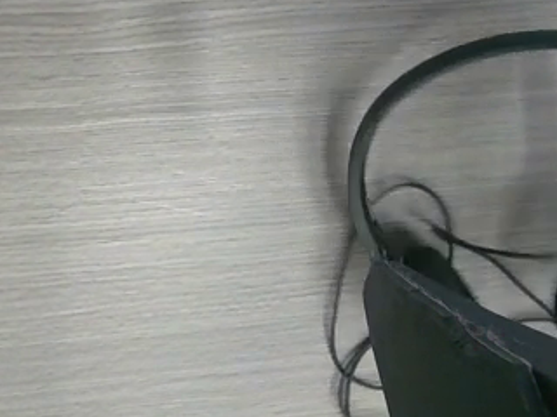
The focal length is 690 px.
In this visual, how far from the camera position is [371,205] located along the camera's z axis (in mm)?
386

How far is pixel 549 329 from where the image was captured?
1.448ft

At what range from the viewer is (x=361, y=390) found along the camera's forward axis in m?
0.42

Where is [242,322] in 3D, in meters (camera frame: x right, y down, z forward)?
(-0.021, 0.064, 0.387)

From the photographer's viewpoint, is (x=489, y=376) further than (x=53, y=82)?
No

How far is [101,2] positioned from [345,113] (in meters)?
0.14

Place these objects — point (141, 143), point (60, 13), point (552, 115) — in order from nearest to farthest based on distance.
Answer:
point (60, 13) < point (141, 143) < point (552, 115)

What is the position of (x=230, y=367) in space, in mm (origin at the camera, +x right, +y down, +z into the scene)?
(-28, 91, 393)

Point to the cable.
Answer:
(347, 367)

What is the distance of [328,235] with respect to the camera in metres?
0.38

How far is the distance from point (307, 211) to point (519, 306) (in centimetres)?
15.0

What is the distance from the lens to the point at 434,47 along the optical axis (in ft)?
1.21

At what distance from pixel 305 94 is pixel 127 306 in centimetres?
14.8

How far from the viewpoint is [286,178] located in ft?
1.21

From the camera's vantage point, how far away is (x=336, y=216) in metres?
0.38

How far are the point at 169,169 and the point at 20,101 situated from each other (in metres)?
0.08

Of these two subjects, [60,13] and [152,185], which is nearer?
[60,13]

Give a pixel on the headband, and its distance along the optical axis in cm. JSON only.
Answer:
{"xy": [442, 56], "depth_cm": 36.1}

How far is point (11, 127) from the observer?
0.32 meters
